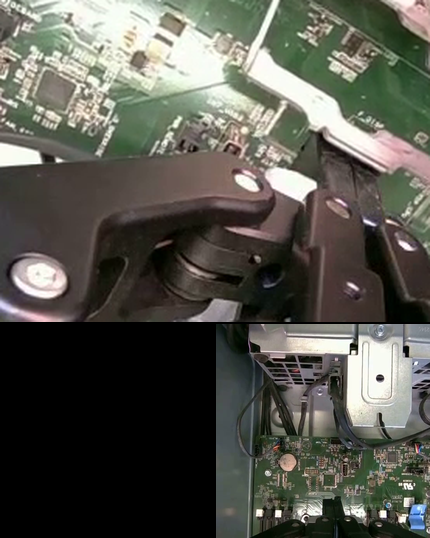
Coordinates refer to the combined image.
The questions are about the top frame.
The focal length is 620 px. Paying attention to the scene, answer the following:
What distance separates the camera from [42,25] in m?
0.200

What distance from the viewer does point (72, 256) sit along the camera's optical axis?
0.254 ft

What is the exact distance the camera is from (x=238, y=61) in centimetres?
19.8

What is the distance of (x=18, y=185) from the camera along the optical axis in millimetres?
86

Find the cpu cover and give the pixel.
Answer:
(387, 138)

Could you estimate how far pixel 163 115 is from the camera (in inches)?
8.24

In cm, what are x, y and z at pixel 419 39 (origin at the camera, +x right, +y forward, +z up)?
(6.3, 18.7, 3.7)

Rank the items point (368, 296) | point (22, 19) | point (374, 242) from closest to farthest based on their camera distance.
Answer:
point (368, 296), point (374, 242), point (22, 19)

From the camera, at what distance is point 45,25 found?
0.657 ft

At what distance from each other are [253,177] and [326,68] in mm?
85

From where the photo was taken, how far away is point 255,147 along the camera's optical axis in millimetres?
210

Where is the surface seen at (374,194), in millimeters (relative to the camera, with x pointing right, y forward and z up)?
(39, 146, -8)

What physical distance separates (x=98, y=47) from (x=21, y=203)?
126 mm

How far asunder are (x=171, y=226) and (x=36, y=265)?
3.0cm

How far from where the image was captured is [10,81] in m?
0.210

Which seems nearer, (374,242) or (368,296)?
(368,296)

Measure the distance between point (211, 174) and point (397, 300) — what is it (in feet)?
0.132

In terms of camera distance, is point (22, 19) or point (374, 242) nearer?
point (374, 242)
